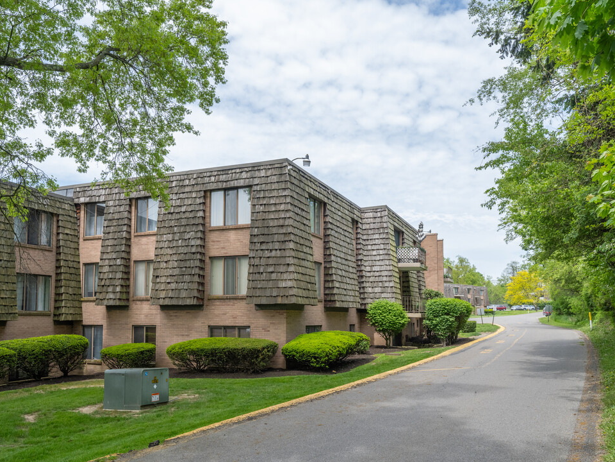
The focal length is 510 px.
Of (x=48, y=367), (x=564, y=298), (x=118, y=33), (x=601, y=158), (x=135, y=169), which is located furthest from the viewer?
(x=564, y=298)

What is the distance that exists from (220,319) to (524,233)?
38.8 feet

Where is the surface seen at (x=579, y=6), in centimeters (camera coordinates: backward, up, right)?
(-405, 178, 215)

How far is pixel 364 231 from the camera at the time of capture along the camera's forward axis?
27.2m

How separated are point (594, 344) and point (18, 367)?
2513cm

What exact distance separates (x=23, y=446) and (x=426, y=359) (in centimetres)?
1485

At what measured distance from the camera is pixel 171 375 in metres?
17.8

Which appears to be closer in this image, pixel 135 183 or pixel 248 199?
pixel 135 183

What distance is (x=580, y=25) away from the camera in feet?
13.4

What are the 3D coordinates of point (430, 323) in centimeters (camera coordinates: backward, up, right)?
(-2768, -501, 668)

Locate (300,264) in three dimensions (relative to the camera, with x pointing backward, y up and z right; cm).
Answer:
(-1900, -124, -26)

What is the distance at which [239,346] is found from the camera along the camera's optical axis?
679 inches

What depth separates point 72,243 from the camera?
73.3 ft

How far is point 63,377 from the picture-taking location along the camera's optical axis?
1811cm

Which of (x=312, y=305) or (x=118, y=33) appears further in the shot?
(x=312, y=305)

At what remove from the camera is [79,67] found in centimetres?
1107

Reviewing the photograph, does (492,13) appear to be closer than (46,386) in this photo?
No

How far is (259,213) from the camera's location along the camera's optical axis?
63.2ft

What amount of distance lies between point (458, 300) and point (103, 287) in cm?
1846

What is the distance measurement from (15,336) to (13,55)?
1266cm

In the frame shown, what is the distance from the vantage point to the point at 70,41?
38.4ft

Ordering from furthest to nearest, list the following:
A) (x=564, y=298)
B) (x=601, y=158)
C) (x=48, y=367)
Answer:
(x=564, y=298) > (x=48, y=367) > (x=601, y=158)

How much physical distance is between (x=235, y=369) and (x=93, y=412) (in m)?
6.57
